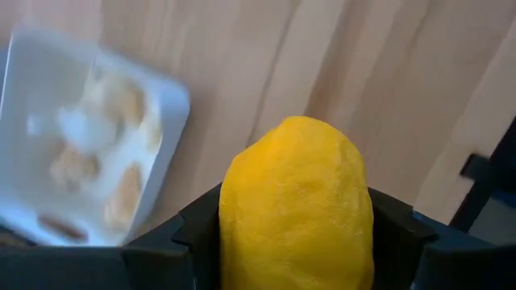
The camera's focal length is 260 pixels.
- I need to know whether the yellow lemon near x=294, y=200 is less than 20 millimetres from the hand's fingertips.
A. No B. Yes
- A
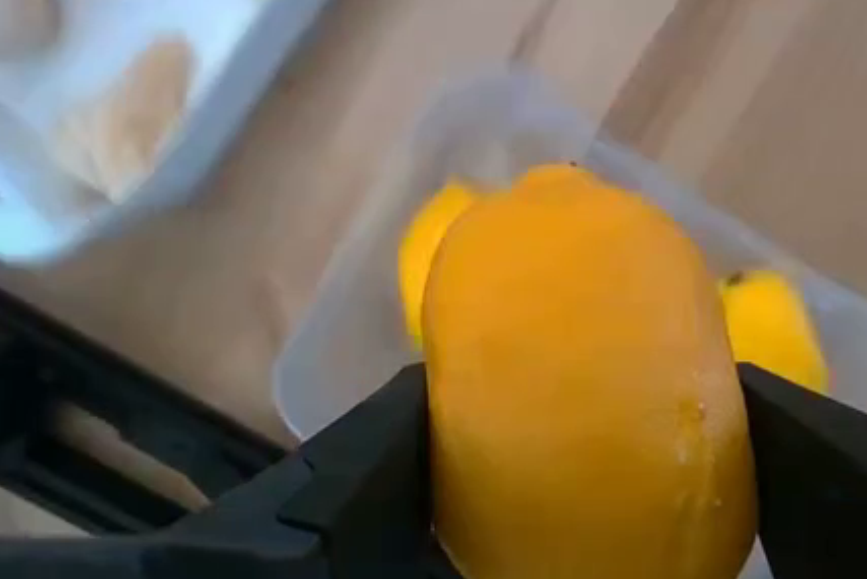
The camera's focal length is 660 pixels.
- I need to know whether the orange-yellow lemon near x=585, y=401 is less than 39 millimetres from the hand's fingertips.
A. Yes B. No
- A
